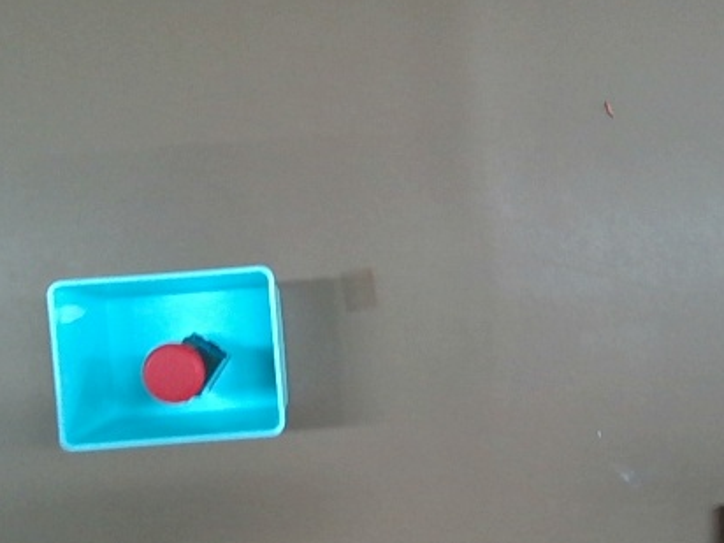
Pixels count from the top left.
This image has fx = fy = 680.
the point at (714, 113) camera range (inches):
19.8
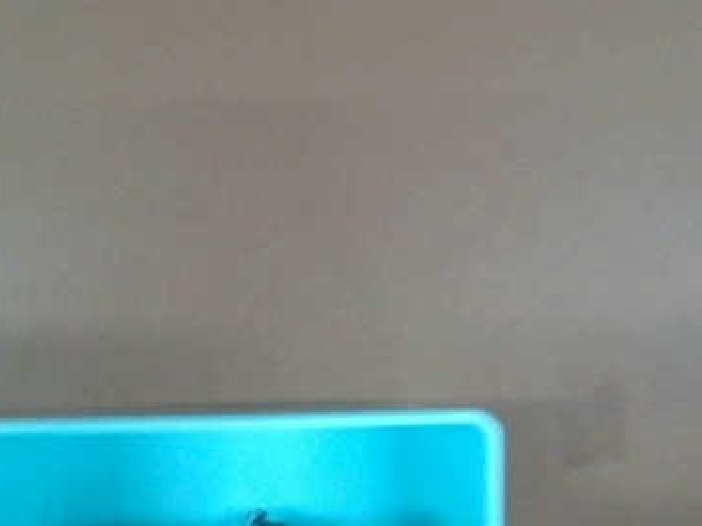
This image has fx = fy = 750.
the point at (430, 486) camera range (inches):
9.8
